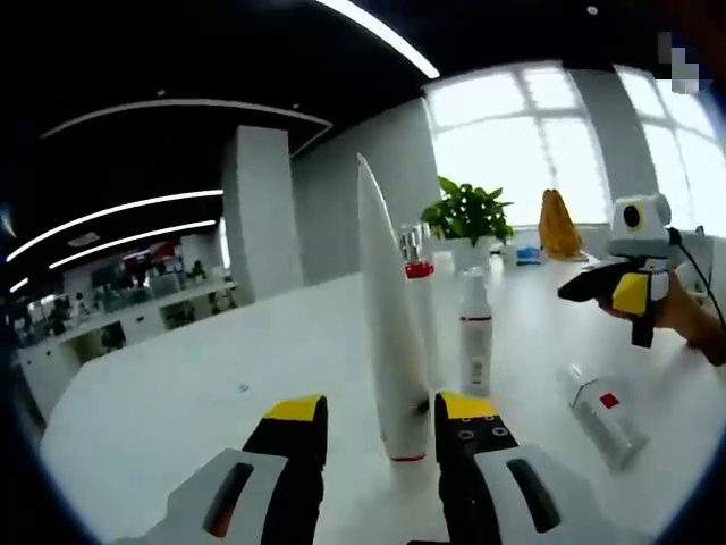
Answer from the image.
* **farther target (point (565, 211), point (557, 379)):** point (565, 211)
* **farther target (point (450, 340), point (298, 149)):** point (298, 149)
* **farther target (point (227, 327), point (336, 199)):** point (336, 199)
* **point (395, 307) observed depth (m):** 0.113
